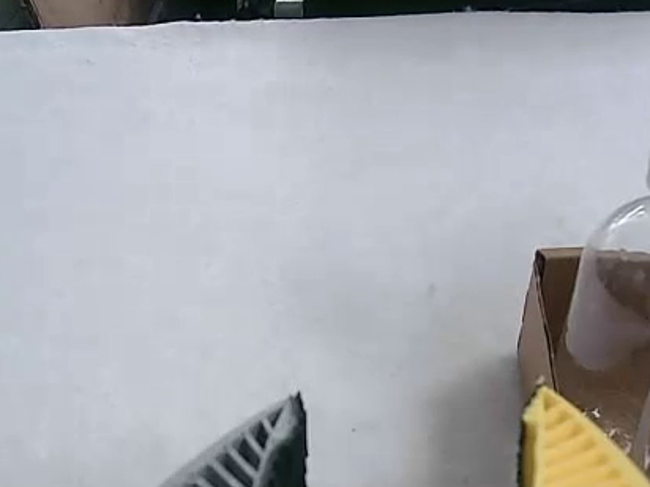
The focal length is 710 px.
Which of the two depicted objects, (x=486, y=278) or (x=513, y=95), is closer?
(x=486, y=278)

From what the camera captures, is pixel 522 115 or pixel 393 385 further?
pixel 522 115

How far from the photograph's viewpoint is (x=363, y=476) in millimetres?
228

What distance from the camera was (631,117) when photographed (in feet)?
1.174

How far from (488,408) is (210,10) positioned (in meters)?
1.503

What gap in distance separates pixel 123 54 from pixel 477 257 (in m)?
0.249

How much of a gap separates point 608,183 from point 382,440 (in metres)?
0.169

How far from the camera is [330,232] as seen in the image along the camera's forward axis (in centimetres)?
31.0

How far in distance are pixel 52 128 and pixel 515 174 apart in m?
0.233

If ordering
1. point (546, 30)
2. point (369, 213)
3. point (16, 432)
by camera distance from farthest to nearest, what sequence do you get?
1. point (546, 30)
2. point (369, 213)
3. point (16, 432)

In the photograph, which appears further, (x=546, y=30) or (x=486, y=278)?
(x=546, y=30)

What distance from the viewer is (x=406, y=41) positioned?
1.376 feet

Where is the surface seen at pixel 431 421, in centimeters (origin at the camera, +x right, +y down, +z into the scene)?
(3.7, 6.1, 24.1)

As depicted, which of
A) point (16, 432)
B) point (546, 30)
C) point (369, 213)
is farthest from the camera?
point (546, 30)

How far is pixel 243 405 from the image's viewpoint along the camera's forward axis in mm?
250

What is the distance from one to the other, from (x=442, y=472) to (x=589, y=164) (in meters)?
0.177

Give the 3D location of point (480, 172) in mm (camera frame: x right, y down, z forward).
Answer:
(73, -33, 334)

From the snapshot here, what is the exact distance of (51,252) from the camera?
1.017 feet

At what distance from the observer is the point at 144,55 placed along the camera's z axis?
0.422m

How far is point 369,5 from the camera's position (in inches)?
24.62

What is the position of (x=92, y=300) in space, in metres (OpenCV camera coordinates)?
(-0.093, 0.023, 0.289)

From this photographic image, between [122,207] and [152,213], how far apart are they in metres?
0.015

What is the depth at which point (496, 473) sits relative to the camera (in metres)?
0.226
